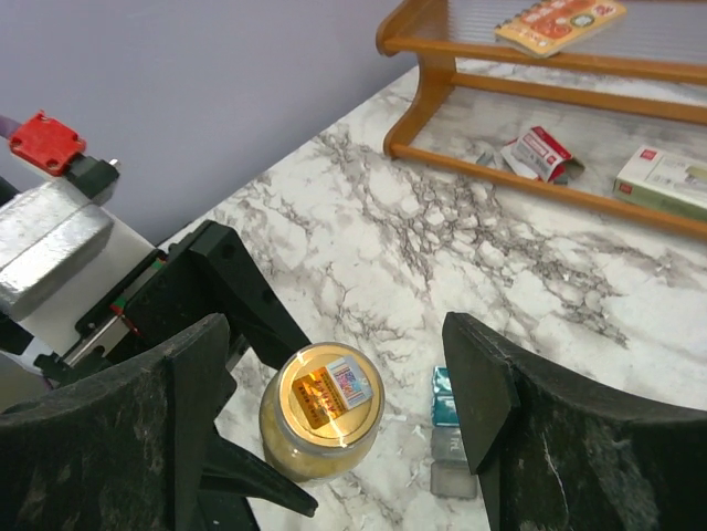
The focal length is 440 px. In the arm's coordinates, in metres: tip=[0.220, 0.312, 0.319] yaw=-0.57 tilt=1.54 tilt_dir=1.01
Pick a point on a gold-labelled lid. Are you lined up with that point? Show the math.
Gold-labelled lid: pixel (345, 426)
Going straight down, the gripper lands at: (444, 490)
Gap right in the picture ≈ -0.003 m
Gap up in the picture ≈ -0.029 m, ignoring height (the point only appears above the landing spot because of the viewpoint)
Picture right, in the arm's axes = (cos(yaw), sin(yaw)) = (cos(-0.57), sin(-0.57)) = (0.842, -0.540)
Picture up, in the arm's axes = (-sin(yaw), cos(yaw)) = (0.540, 0.842)
Move = gap right * picture right + gap up * picture up = -0.003 * (0.842, -0.540) + (-0.029) * (0.540, 0.842) = (-0.018, -0.023) m
Target = tip + move = (0.220, 0.312) + (-0.018, -0.023) = (0.202, 0.289) m
Length of the move = sqrt((-0.018)^2 + (-0.023)^2) = 0.029 m
Lined up (within 0.02 m)? 0.029 >= 0.02, so no
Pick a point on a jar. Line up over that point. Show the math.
Jar: pixel (323, 403)
Going straight down, the gripper lands at: (444, 490)
Gap right in the picture ≈ -0.010 m
Gap up in the picture ≈ -0.022 m, ignoring height (the point only appears above the landing spot because of the viewpoint)
Picture right, in the arm's axes = (cos(yaw), sin(yaw)) = (cos(-0.57), sin(-0.57)) = (0.842, -0.540)
Picture up, in the arm's axes = (-sin(yaw), cos(yaw)) = (0.540, 0.842)
Move = gap right * picture right + gap up * picture up = -0.010 * (0.842, -0.540) + (-0.022) * (0.540, 0.842) = (-0.020, -0.013) m
Target = tip + move = (0.220, 0.312) + (-0.020, -0.013) = (0.200, 0.299) m
Length of the move = sqrt((-0.020)^2 + (-0.013)^2) = 0.024 m
Already lined up (within 0.02 m)? 0.024 >= 0.02, so no
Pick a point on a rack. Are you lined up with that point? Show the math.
Rack: pixel (658, 41)
Going straight down, the gripper lands at: (444, 490)
Gap right in the picture ≈ 0.264 m
Gap up in the picture ≈ 0.325 m
Picture right, in the arm's axes = (cos(yaw), sin(yaw)) = (cos(-0.57), sin(-0.57)) = (0.842, -0.540)
Picture up, in the arm's axes = (-sin(yaw), cos(yaw)) = (0.540, 0.842)
Move = gap right * picture right + gap up * picture up = 0.264 * (0.842, -0.540) + 0.325 * (0.540, 0.842) = (0.398, 0.131) m
Target = tip + move = (0.220, 0.312) + (0.398, 0.131) = (0.618, 0.443) m
Length of the move = sqrt(0.398^2 + 0.131^2) = 0.419 m
Lined up (within 0.02 m)? 0.419 >= 0.02, so no
